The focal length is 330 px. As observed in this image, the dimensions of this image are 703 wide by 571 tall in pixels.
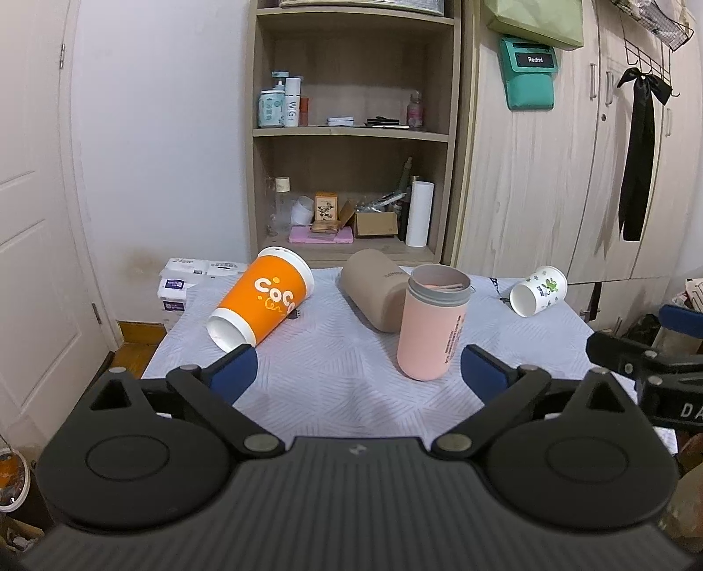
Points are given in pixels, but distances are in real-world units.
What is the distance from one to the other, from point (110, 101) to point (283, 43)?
713 mm

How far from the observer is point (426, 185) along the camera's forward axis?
82.5 centimetres

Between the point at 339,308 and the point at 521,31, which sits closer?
the point at 339,308

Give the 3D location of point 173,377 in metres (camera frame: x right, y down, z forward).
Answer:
(-0.054, 0.031, 0.083)

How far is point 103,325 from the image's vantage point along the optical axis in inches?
45.86

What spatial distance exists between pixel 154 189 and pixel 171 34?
598 millimetres

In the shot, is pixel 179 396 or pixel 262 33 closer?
pixel 179 396

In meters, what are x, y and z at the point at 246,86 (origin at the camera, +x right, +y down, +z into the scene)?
(-0.250, -0.423, 0.632)

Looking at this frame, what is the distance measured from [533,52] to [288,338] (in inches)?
29.54

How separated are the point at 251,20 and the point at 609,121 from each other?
0.95 m

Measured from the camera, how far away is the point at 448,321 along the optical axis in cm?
28.8

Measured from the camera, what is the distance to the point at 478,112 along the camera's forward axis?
2.072ft

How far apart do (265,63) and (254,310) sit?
27.71 inches

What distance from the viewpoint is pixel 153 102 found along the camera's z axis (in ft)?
2.94

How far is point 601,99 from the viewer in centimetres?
60.1

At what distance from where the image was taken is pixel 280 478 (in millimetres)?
49

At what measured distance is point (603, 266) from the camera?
0.84 meters

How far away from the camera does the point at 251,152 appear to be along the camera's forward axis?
2.306 feet

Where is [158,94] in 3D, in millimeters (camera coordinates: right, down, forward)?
(-706, -635, 888)

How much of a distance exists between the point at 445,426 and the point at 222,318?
0.25 meters

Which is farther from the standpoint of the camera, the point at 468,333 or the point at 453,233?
the point at 453,233

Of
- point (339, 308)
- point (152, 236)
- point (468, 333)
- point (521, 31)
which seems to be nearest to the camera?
point (468, 333)

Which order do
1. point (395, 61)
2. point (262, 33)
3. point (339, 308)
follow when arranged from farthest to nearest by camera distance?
point (395, 61)
point (262, 33)
point (339, 308)
